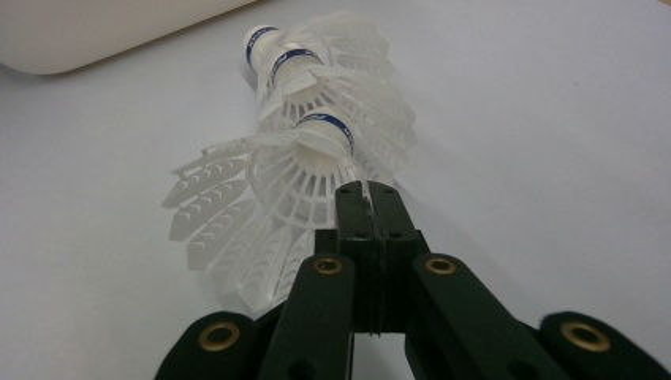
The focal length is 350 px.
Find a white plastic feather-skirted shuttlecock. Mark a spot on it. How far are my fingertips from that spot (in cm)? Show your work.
Where the fingertips would meet: pixel (362, 209), depth ≈ 11.2 cm
White plastic feather-skirted shuttlecock: pixel (265, 235), depth ≈ 11.5 cm
Forward = object depth − fingertip depth = 11.5 − 11.2 = 0.3 cm
Right of the fingertips ≈ -3.2 cm
Down from the fingertips ≈ 0.9 cm
Straight-line distance = √(forward² + right² + down²) = √(0.3² + (-3.2)² + 0.9²) = 3.3 cm
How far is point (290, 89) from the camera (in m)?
0.128
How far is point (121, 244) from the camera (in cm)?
13.8
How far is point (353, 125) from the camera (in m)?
0.127
